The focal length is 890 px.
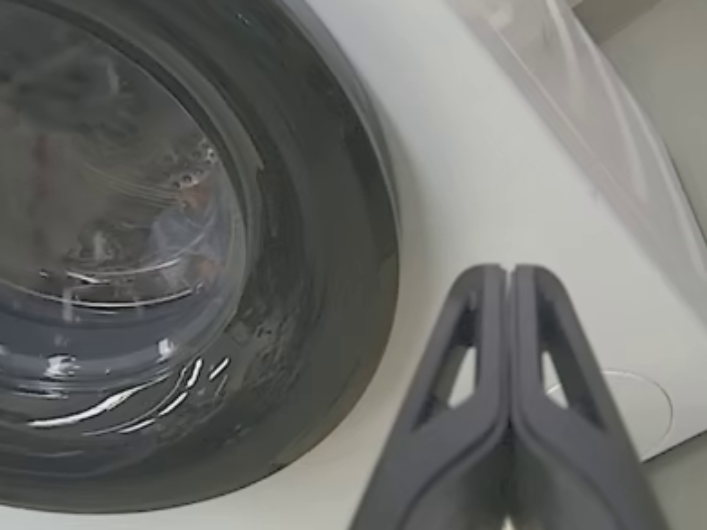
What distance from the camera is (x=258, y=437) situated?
57.2 centimetres

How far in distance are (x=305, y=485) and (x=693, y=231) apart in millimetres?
343

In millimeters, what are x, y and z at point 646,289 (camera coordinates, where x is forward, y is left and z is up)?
(522, -177, -16)

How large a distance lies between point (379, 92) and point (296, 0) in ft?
0.221

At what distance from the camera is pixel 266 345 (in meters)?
0.539

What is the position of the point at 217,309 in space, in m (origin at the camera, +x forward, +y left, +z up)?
(0.570, 0.081, -0.026)

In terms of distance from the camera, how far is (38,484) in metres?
0.640

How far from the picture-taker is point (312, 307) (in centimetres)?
51.1

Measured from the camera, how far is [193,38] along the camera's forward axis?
0.425 metres

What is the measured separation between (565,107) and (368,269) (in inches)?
6.11

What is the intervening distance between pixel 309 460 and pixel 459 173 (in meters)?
0.255

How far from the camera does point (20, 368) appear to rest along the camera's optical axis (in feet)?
2.098

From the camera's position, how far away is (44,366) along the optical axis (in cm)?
64.0

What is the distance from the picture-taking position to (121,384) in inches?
24.36

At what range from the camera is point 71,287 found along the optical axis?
2.084ft

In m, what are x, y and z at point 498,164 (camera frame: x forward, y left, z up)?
(0.481, -0.081, 0.055)
